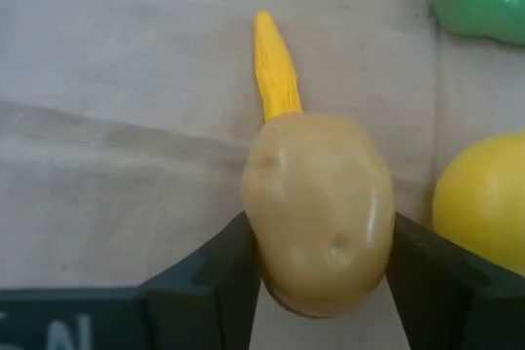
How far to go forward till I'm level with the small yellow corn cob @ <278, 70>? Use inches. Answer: About 1.5 inches, forward only.
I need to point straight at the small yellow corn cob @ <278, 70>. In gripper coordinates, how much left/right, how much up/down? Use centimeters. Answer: Shift 1.7 centimeters to the left and 5.0 centimeters up.
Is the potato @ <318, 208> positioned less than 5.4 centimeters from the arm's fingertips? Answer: yes
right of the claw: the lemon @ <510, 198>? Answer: yes
